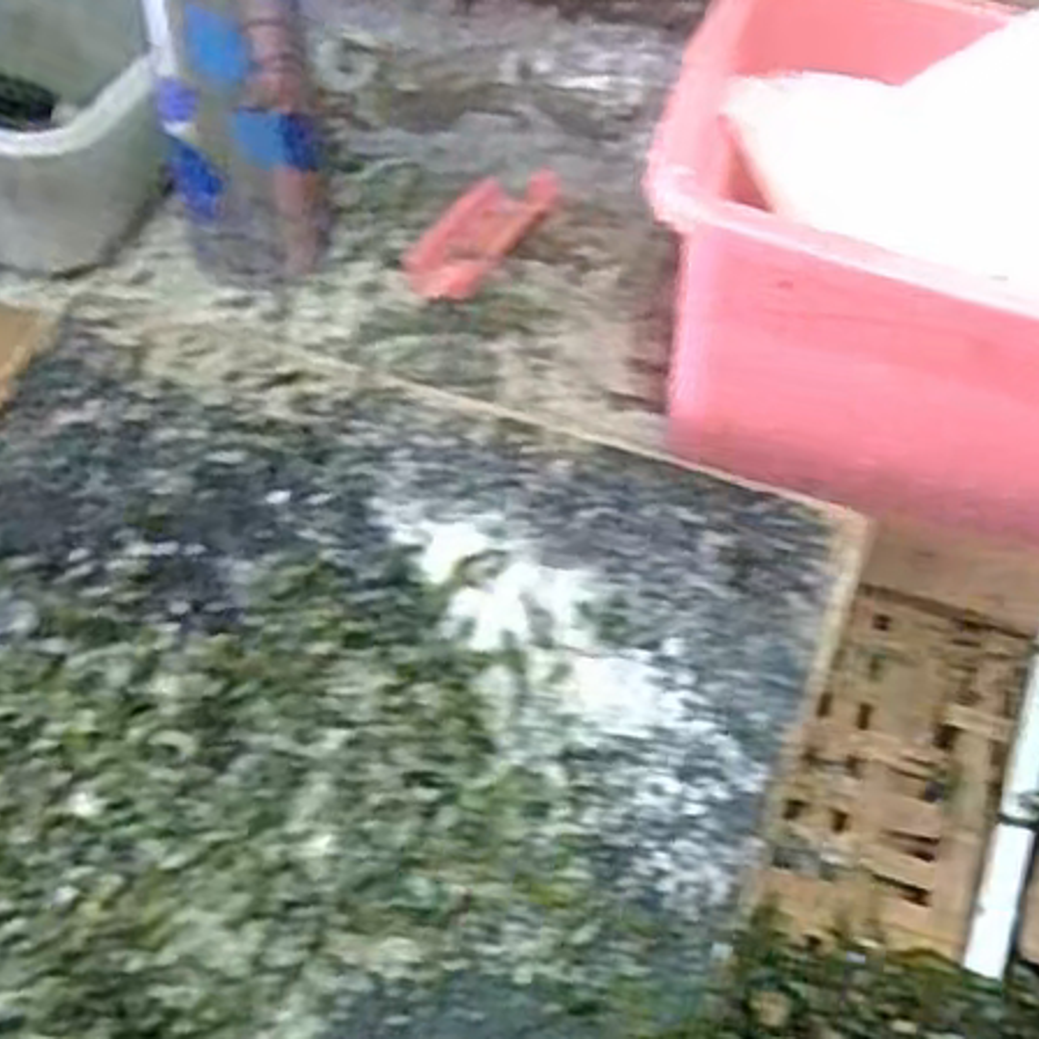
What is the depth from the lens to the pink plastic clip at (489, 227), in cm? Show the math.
Edges: (547, 171), (425, 299)
Actual span parallel to the image plane ≈ 8.7 cm
Span in pixels = √((547 - 425)² + (299 - 171)²) = 177 px
Focal length ≈ 1410 px
Distance from the camera = focal length · actual span / span in pixels = 1410 · 8.7 / 177 = 69.3 cm
